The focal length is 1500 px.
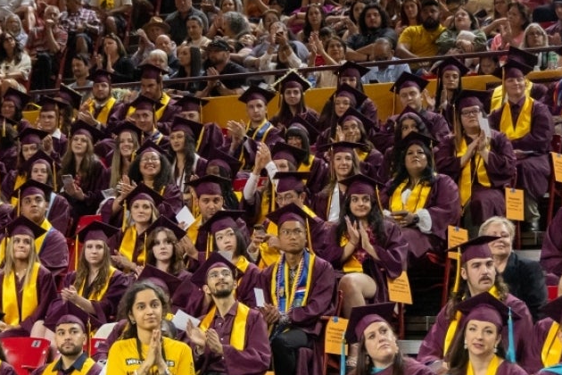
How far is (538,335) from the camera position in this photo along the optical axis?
302 inches

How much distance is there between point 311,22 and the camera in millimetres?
12798

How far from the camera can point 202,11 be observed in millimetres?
14058

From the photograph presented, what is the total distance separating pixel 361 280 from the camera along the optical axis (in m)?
8.69

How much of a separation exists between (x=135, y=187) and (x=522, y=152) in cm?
268

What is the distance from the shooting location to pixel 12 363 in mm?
8673

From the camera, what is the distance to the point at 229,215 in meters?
9.30

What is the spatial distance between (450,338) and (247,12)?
694cm

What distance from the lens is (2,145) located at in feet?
41.3

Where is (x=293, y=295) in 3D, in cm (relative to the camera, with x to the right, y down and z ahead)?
(7, 62, 862)

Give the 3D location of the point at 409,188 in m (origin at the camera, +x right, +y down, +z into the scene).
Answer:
(0.83, 0.01, 9.75)

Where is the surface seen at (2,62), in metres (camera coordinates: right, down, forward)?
(-2.56, -1.15, 13.71)

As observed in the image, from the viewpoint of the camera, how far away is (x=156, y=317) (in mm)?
7655

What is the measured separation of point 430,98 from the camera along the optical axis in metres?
11.2

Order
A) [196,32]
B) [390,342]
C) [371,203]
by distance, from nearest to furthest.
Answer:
[390,342] → [371,203] → [196,32]

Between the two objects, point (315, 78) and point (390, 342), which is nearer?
point (390, 342)

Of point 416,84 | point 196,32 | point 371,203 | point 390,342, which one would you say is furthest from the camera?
point 196,32

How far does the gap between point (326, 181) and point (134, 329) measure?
2936 mm

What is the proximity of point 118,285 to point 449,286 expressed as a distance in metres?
2.05

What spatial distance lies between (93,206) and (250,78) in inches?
78.0

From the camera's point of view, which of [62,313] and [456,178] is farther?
[456,178]

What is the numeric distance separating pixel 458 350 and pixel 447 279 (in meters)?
1.71

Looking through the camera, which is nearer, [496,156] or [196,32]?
[496,156]
